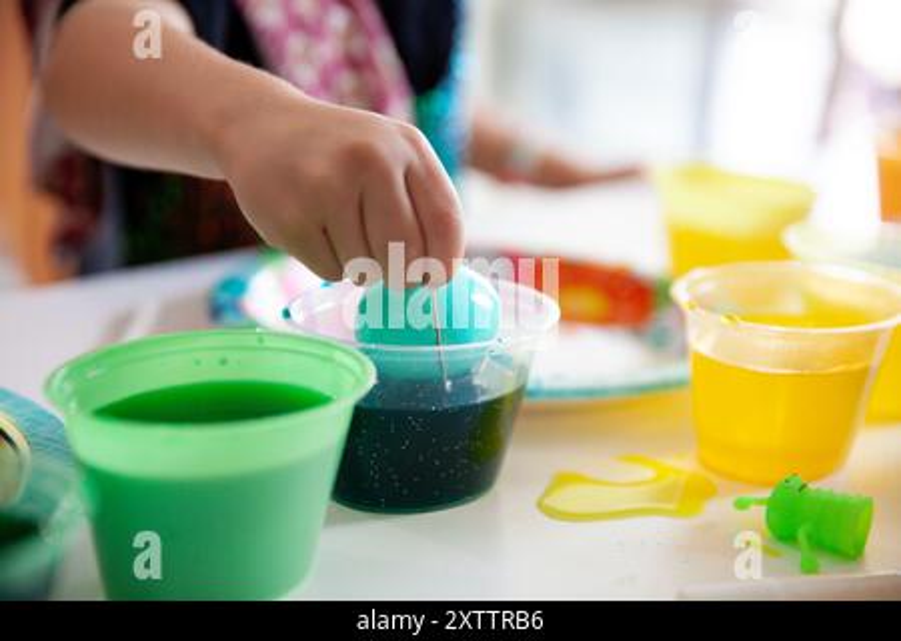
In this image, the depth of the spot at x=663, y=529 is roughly 672 mm.
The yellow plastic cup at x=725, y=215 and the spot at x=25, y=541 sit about 471 mm from each other.
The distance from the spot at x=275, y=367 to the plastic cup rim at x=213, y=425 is 73 mm.
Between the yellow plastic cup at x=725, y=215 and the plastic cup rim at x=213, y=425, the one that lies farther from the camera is the yellow plastic cup.
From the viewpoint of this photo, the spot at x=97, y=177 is 1079 mm away.
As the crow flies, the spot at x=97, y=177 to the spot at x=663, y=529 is 532 mm.
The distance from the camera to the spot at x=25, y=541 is 591 mm.
